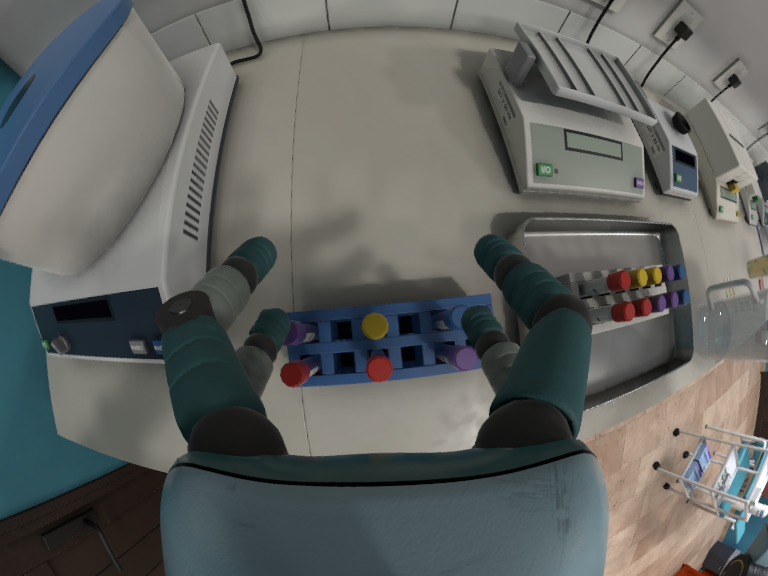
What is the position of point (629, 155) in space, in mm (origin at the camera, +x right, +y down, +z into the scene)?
(327, -177, 262)

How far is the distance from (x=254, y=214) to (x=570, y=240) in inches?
14.06

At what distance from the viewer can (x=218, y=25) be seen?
0.27 m

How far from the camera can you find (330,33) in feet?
1.10

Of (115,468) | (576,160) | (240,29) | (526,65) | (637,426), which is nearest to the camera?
(526,65)

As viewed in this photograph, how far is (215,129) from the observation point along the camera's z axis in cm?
26.4

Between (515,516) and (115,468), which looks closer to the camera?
(515,516)

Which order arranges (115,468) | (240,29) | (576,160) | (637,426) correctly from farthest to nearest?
(637,426) > (115,468) > (240,29) > (576,160)

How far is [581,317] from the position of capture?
0.211 feet

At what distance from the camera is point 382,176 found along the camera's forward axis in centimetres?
29.5

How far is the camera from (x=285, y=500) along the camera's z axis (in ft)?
0.09

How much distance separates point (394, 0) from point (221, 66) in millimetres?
270

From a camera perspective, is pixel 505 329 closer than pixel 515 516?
No

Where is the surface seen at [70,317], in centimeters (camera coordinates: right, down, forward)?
(-34.7, 3.3, 18.6)

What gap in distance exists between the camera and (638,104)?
0.22 metres

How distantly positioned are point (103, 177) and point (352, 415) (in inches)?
12.01

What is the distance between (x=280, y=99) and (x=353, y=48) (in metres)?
0.14

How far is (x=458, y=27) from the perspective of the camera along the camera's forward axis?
33.7 cm

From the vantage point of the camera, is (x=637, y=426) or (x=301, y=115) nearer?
(x=301, y=115)

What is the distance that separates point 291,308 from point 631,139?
1.571 feet

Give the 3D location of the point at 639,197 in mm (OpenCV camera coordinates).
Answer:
(356, -126, 282)

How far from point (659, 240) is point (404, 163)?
40.0cm

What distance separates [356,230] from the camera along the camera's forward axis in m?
0.28
